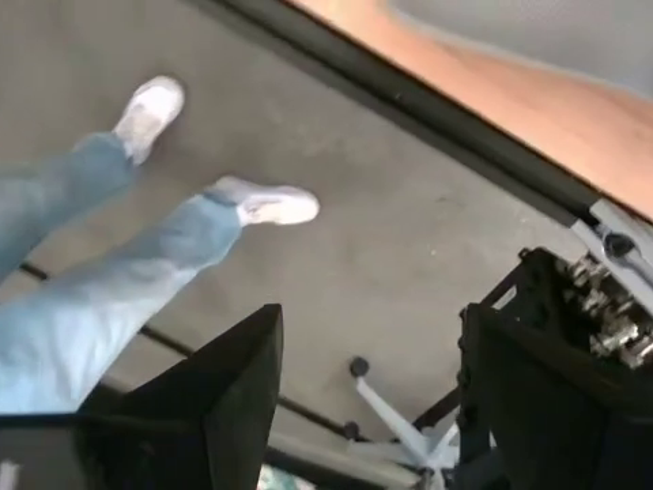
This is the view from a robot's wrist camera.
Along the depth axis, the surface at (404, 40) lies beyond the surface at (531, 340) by 90 millimetres.
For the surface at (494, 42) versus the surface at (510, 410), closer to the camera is the surface at (510, 410).
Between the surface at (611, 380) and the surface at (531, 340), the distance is 16 millimetres.
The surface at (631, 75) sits 138 millimetres from the camera.
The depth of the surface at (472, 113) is 180 millimetres.
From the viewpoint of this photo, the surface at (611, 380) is 66 millimetres away.
